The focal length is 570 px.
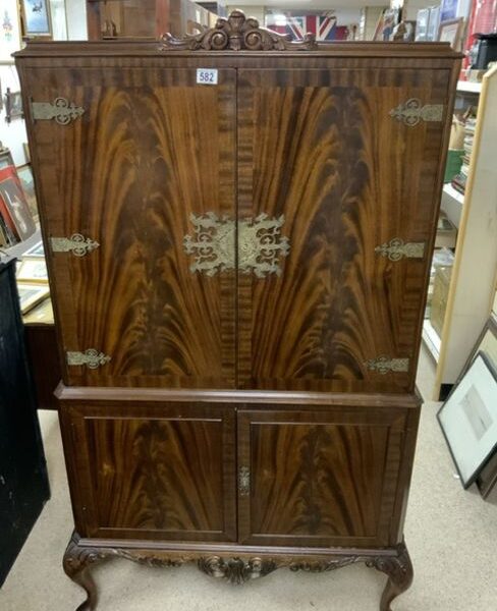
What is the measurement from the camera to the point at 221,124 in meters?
1.06

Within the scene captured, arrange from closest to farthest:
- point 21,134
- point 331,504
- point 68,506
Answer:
point 331,504
point 68,506
point 21,134

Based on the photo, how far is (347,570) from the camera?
168 cm

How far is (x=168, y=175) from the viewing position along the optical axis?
1.11m

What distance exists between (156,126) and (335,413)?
722 mm

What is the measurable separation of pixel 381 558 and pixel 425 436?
36.8 inches

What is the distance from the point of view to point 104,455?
137 centimetres

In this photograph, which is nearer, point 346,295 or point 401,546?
point 346,295

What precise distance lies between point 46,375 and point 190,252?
3.62 ft

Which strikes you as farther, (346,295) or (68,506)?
(68,506)

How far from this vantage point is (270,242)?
3.78 ft

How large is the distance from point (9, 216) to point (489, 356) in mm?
1932

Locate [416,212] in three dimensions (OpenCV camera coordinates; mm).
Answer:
(327, -182, 1123)

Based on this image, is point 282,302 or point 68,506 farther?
point 68,506

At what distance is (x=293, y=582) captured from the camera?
164 cm

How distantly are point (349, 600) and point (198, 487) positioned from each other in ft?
1.89

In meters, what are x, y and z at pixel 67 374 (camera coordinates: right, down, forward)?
(-0.41, 0.15, 1.29)

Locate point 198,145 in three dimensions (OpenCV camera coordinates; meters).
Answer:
(-0.09, -0.30, 1.08)

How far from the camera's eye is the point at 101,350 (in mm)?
1261

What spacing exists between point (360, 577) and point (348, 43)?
141 centimetres

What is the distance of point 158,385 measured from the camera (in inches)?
51.1

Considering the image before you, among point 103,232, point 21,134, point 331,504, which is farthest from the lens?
point 21,134

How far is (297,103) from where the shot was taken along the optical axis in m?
1.05
